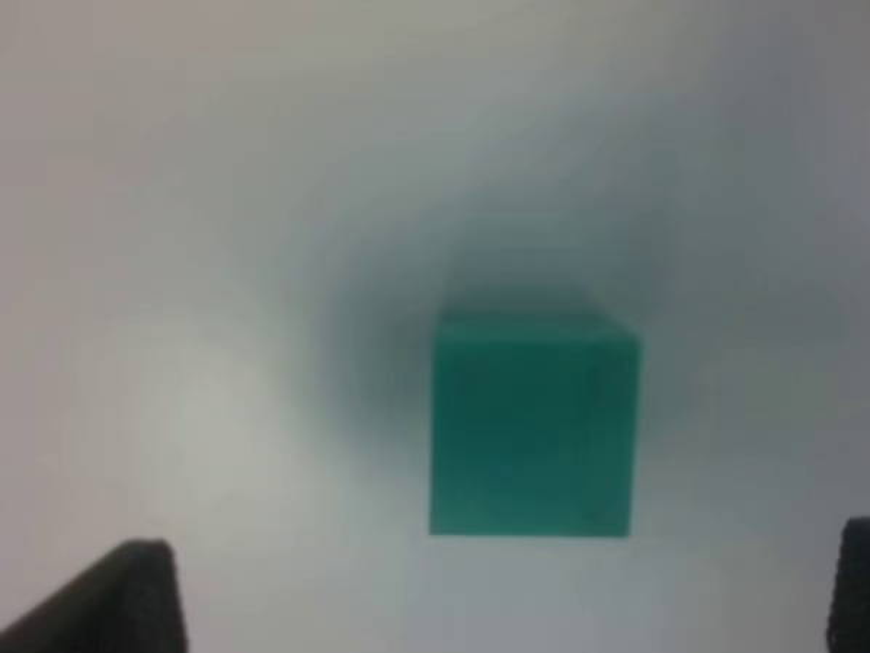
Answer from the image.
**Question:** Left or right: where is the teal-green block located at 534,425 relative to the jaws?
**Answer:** right

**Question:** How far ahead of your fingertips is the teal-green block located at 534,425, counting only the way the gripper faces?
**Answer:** approx. 5.7 cm

